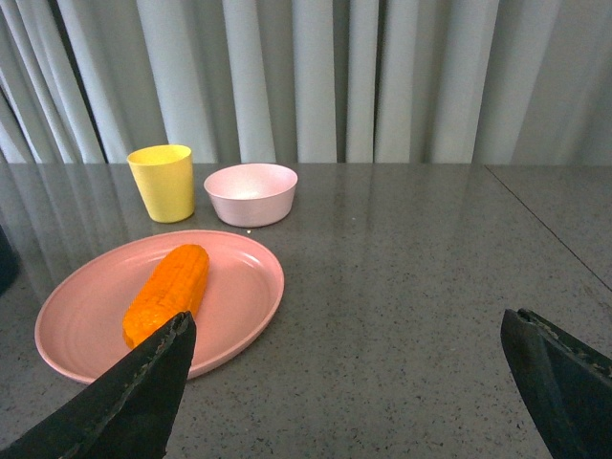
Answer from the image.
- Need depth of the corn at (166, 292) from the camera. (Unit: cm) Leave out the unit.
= 29.4
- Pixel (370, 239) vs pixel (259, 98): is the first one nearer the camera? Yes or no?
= yes
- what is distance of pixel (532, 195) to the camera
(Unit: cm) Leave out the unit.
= 56.5
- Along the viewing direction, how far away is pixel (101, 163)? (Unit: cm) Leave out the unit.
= 69.9
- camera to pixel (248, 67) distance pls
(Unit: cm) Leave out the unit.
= 61.1
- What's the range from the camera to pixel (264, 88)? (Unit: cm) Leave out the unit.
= 63.9
